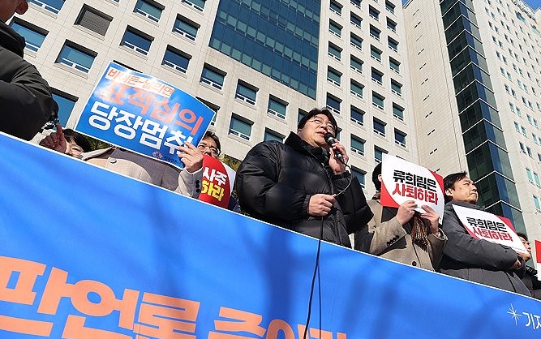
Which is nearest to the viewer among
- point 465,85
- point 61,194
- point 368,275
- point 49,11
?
point 61,194

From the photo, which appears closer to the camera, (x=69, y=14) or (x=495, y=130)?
(x=69, y=14)

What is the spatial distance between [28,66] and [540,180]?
35.1 metres

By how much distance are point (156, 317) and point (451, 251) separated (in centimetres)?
288

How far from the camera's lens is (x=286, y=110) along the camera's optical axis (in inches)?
935

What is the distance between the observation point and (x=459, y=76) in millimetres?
34528

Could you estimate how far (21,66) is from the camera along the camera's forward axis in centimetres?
199

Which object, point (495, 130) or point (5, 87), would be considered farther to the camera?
point (495, 130)

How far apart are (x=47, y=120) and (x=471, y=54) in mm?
38589

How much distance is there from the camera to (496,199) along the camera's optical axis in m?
27.0

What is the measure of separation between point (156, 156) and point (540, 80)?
47.4 metres

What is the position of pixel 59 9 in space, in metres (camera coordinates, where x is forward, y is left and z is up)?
(18.93, 9.04, 6.91)

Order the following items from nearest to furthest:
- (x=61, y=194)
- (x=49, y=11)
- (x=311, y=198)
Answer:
(x=61, y=194)
(x=311, y=198)
(x=49, y=11)

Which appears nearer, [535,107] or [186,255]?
[186,255]

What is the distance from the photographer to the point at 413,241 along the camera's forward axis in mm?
3362

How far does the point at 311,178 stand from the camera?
334 centimetres

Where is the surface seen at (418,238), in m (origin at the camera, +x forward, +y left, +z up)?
(3.40, -1.21, -0.56)

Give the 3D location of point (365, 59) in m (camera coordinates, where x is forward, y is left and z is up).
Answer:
(30.18, -6.85, 7.86)

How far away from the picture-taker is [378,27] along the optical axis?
3296 centimetres

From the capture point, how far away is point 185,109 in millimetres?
5356

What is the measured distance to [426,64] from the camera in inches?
1484

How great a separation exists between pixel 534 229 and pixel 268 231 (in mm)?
29696

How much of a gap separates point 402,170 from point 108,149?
3.16m
